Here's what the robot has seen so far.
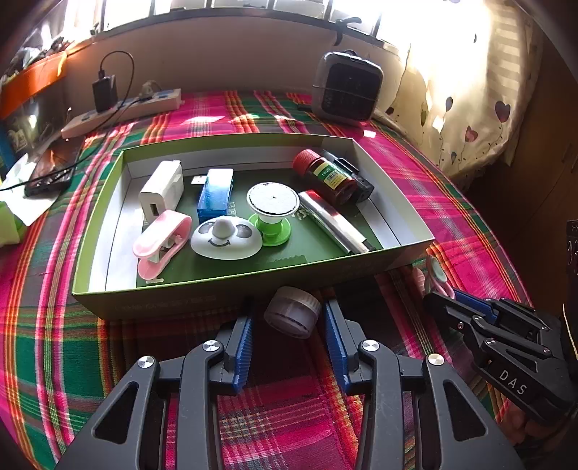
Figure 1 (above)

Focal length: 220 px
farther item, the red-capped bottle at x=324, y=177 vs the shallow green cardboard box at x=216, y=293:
the red-capped bottle
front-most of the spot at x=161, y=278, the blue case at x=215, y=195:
the spot at x=161, y=278
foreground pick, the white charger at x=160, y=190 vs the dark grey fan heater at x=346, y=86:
the white charger
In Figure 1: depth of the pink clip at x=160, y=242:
11 cm
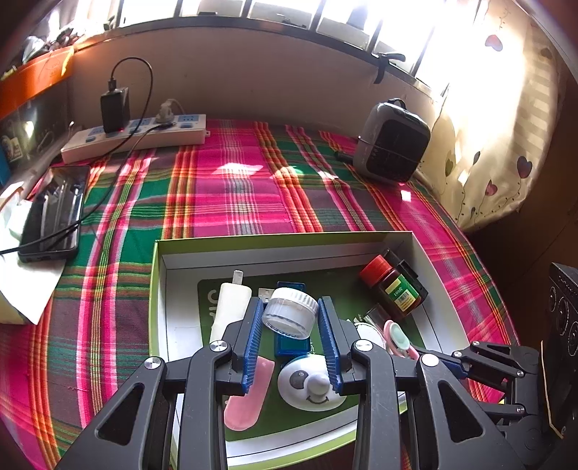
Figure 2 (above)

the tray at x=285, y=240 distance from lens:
17 cm
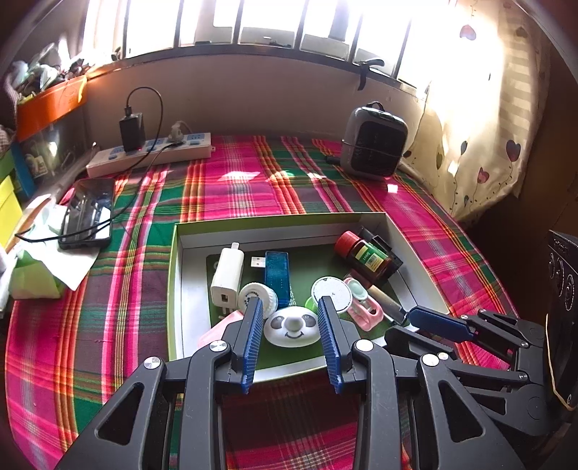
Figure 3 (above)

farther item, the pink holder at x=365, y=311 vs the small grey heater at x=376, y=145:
the small grey heater
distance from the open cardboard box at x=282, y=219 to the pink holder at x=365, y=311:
12 cm
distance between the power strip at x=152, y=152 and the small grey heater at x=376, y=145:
40 cm
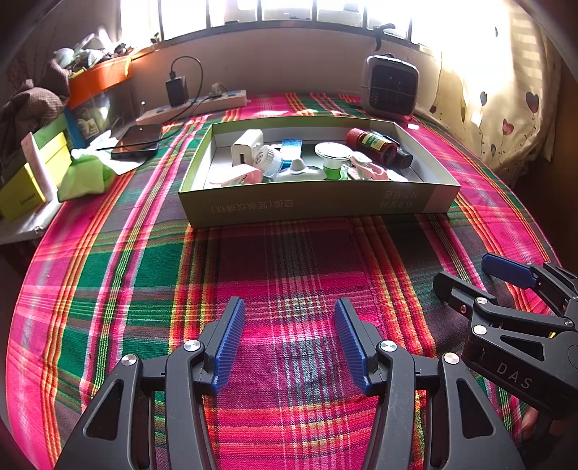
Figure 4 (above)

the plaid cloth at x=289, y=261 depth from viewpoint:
15 cm
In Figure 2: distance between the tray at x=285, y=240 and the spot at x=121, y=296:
14 cm
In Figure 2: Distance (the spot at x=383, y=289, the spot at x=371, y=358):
11 cm
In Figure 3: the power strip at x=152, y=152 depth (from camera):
31 cm
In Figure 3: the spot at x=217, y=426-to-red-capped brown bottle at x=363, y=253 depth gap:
17 cm
